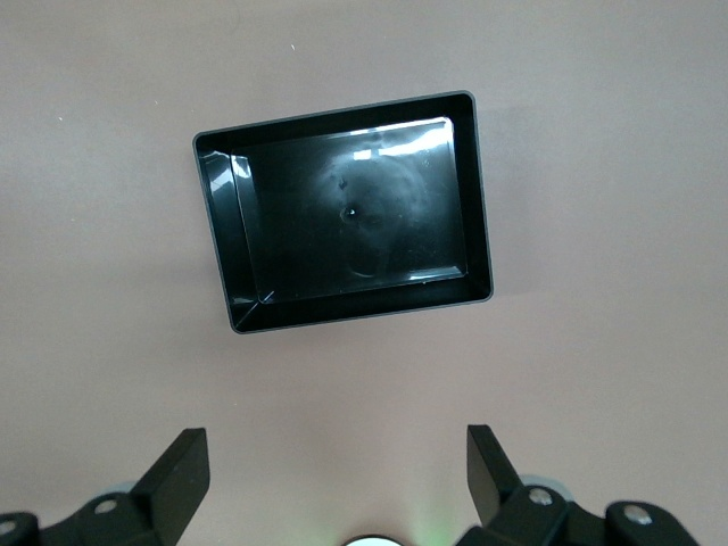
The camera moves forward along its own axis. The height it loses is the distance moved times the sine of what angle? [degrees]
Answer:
approximately 78 degrees
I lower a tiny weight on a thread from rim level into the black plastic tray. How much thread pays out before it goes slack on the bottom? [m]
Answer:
approximately 0.09 m
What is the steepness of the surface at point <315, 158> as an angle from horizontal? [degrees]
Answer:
approximately 1 degree
